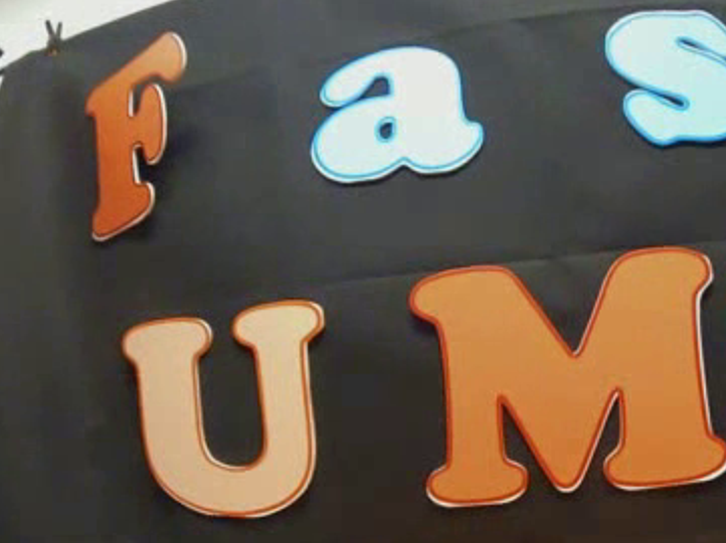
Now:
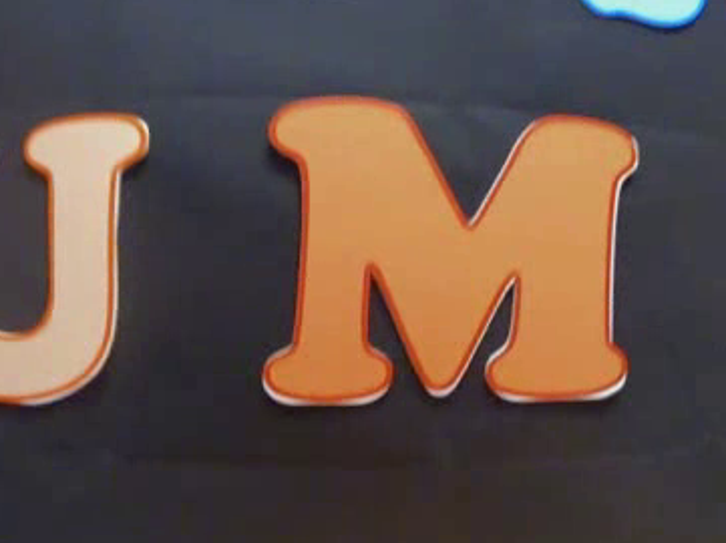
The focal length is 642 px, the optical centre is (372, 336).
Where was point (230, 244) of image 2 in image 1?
[394, 389]
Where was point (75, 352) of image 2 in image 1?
[285, 478]
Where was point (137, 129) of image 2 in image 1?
[314, 311]
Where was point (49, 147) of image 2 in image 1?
[251, 328]
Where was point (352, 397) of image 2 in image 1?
[498, 498]
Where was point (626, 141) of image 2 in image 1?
[698, 260]
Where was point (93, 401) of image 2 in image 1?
[301, 513]
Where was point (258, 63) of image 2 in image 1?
[395, 245]
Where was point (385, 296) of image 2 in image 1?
[514, 419]
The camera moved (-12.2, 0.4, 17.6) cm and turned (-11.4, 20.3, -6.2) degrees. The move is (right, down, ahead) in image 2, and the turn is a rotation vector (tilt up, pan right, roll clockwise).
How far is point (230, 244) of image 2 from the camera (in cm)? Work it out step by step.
In image 1: (394, 389)
Lens distortion: too large to triangulate
Estimated depth ~ 61.5 cm
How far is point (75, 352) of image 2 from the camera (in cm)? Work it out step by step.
In image 1: (285, 478)
Lens distortion: too large to triangulate
Estimated depth ~ 60.4 cm
